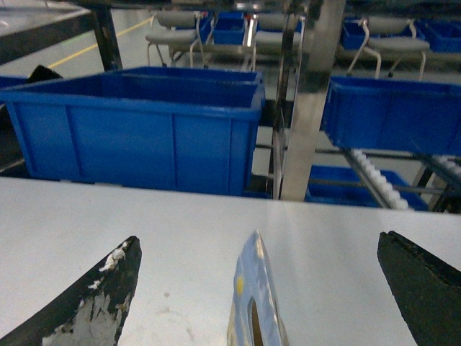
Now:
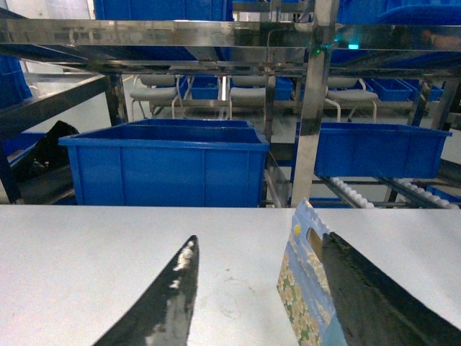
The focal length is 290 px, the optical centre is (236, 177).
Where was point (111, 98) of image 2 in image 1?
[100, 39]
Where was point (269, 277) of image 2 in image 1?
[220, 315]
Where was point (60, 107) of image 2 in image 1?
[25, 49]
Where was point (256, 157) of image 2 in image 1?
[240, 127]
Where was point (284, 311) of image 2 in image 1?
out of view
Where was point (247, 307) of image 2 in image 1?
out of view
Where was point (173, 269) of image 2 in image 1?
on the gripper
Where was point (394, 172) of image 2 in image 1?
[435, 148]
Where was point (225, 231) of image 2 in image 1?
[182, 230]
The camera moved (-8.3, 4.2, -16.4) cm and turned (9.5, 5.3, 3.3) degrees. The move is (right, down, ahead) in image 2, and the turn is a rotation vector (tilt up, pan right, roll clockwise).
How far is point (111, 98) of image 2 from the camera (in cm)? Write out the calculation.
In image 1: (100, 39)
Lens distortion: small
With the camera's turn undone = (100, 39) rotated by (-9.5, -5.3, -3.3) degrees = (69, 97)
Shift in x = 69 - 111 = -42 px
Pixels from centre = 69 - 236 = -167 px
Depth = (focal length × move right - pixels from centre × move ahead) / shift = (290 × (-8.3) - (-167) × (-16.4)) / (-42) = (-2407 - 2738.8) / (-42) = -5145.8 / (-42) = 122.5 cm
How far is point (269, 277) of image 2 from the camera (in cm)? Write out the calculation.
In image 1: (220, 315)
Lens distortion: small
With the camera's turn undone = (220, 315) rotated by (-9.5, -5.3, -3.3) degrees = (200, 383)
Shift in y = 383 - 277 = 106 px
Pixels from centre = 383 - 177 = 206 px
Depth = (focal length × move down - pixels from centre × move ahead) / shift = (290 × 4.2 - 206 × (-16.4)) / 106 = (1218 - (-3378.4)) / 106 = 4596.4 / 106 = 43.4 cm
